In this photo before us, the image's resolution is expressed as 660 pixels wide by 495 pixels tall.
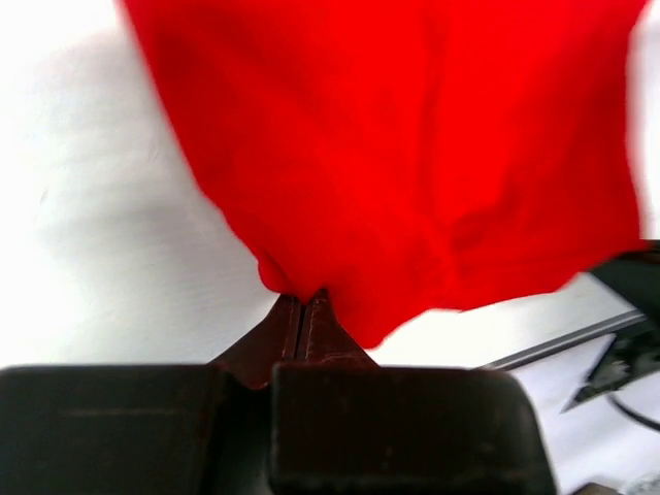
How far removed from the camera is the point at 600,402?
44.2 centimetres

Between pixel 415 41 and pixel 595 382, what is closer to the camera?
pixel 415 41

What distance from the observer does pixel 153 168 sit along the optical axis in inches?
5.72

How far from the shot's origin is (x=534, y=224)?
0.670ft

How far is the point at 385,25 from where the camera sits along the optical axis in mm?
139

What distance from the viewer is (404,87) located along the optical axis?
6.09 inches

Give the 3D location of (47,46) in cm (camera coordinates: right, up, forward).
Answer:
(-8.0, 6.0, 11.7)

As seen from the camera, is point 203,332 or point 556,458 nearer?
point 203,332

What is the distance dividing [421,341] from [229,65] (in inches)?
7.84

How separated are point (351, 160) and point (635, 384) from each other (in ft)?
1.578

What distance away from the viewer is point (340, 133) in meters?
0.158

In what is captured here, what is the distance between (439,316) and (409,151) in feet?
0.398

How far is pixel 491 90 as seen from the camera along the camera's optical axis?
0.554 ft

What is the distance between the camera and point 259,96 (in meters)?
0.140

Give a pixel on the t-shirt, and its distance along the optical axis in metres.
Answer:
[411, 155], 0.173 metres

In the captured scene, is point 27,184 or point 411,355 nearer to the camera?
point 27,184

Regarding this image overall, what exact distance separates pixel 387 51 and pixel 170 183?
9.2 cm

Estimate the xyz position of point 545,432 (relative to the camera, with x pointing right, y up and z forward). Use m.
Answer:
(0.239, -0.195, 0.430)
